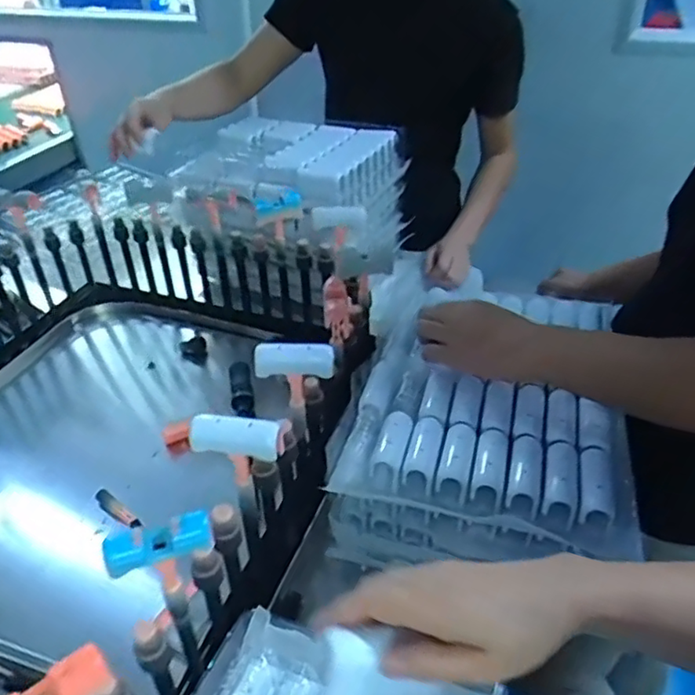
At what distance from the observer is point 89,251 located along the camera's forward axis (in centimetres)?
117.6

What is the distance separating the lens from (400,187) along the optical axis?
1.09m

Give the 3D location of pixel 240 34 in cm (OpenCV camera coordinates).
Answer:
(-29.7, -86.8, 172.4)

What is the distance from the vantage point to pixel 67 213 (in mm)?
1296

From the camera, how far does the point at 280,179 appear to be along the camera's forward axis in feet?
3.24

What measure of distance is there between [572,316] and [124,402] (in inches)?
33.38

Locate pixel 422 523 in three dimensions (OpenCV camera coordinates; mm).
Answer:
(72, 170, 601)

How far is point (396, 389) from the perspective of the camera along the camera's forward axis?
2.205ft

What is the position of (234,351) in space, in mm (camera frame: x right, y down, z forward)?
(-201, 8, 1102)

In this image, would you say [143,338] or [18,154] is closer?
[143,338]

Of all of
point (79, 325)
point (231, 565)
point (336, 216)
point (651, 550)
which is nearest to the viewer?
point (231, 565)

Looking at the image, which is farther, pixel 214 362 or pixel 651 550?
pixel 214 362

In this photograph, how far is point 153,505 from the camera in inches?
50.39

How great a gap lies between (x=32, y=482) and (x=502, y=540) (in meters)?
0.95

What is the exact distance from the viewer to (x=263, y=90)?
1291 millimetres

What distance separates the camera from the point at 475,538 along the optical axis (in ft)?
1.92

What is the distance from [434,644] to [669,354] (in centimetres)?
29.9

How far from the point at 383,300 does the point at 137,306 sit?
43.5cm

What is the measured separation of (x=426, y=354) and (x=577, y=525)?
0.22 m

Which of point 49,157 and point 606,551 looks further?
point 49,157

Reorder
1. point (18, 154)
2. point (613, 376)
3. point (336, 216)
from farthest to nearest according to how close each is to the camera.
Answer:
point (18, 154), point (336, 216), point (613, 376)

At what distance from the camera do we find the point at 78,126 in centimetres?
208.8

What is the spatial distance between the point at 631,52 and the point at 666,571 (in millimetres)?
1046
